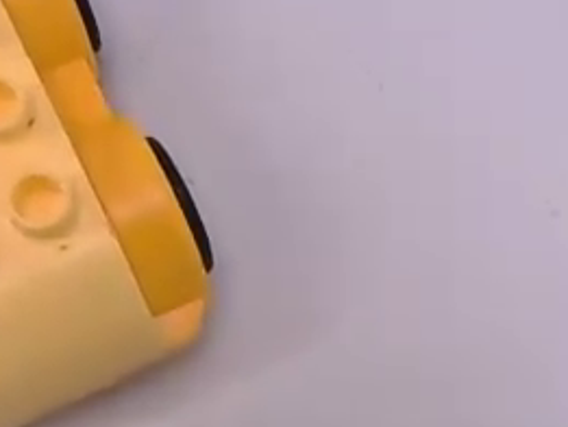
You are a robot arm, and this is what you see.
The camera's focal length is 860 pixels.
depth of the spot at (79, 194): 0.128 m
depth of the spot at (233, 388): 0.159 m
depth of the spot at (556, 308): 0.171 m
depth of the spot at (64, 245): 0.126 m
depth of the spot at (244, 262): 0.168 m
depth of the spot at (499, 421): 0.162 m
